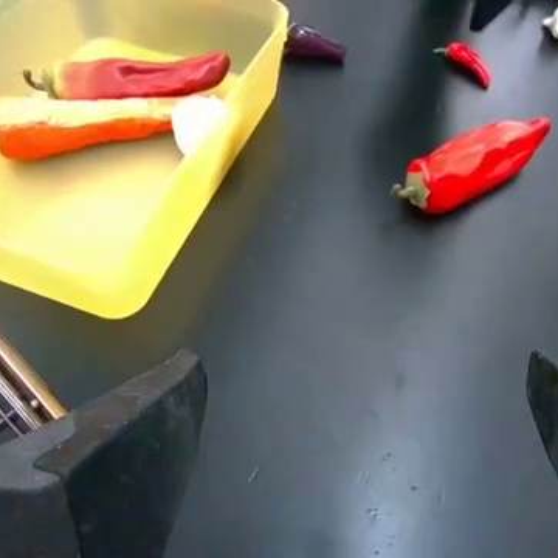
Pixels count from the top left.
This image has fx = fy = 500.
Q1. Which object is farther from the gripper's fingertips in 3D space, the chili near 109,78 or the dark red pepper near 484,155?
A1. chili

Q2. relative to the dark red pepper near 484,155, is the tray near 70,225 left or right in the picture?
A2. left

Q3. From the gripper's fingertips, is the carrot near 44,126 farther than 0.5 meters away in a straight line? Write 1 for yes and 0 for no.
A3. 0

